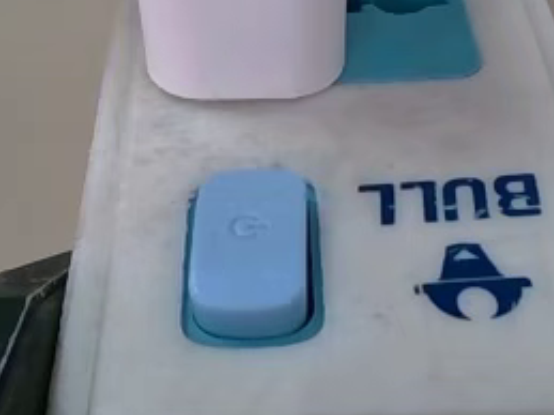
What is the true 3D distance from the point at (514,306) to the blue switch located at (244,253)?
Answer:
2.4cm
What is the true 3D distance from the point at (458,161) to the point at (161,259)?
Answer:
3.1cm
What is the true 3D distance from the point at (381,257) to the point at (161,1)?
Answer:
3.4cm
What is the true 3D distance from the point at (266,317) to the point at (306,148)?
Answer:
2.2cm
